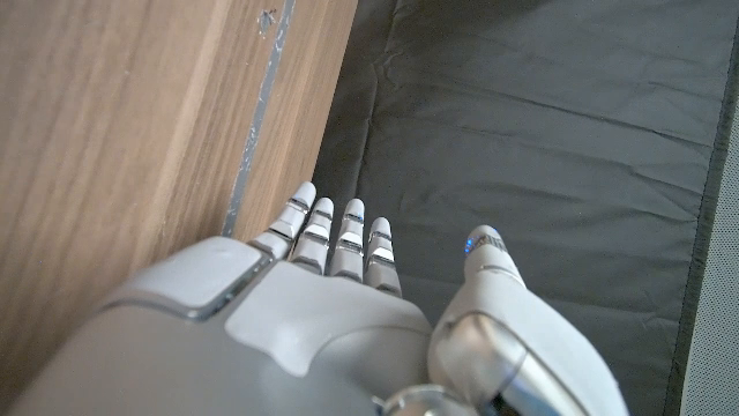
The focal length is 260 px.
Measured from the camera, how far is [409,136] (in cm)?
51.5

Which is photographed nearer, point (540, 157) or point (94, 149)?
point (94, 149)

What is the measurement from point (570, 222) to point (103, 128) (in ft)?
2.21

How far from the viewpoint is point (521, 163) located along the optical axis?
20.74 inches

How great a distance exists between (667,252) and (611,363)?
25.1 cm

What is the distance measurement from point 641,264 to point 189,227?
788mm

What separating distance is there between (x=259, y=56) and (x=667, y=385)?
908mm

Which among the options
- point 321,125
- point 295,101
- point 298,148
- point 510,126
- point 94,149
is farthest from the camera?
point 510,126

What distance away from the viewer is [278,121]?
274mm

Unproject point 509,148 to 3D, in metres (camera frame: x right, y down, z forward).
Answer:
(0.279, -0.130, 0.527)

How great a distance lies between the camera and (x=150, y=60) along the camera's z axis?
0.12 meters

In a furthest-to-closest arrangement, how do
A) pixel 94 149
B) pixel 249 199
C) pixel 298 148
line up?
pixel 298 148, pixel 249 199, pixel 94 149

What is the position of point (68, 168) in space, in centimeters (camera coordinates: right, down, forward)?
(-11.4, -1.7, 9.6)

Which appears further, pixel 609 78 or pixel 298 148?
pixel 609 78

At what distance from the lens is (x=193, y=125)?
15.4 cm

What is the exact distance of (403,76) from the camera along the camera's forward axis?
0.53 metres

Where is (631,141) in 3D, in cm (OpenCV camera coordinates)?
(54.7, -14.8, 54.6)

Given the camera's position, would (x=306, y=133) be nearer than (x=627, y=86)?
Yes

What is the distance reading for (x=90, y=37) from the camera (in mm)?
93

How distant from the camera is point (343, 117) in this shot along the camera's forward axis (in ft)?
1.68

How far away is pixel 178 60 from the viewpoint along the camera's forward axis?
13.3cm

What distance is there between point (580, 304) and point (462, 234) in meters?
0.28

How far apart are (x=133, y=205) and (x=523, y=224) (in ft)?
1.91
